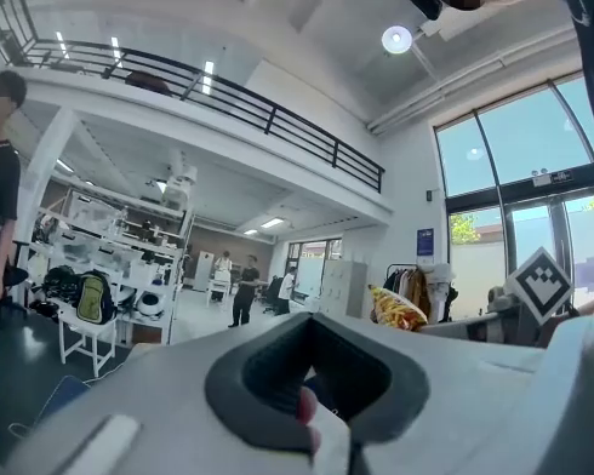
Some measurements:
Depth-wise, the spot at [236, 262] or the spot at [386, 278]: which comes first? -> The spot at [386, 278].
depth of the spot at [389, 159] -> 3.49 metres.
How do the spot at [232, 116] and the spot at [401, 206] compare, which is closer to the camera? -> The spot at [232, 116].
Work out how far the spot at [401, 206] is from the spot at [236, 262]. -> 4.79 metres.
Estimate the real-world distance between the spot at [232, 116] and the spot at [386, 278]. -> 3.63 metres.
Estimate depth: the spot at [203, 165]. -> 2.71 metres.
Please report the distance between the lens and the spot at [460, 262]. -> 2.26 metres.
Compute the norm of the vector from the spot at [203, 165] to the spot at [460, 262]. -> 4.41 metres.
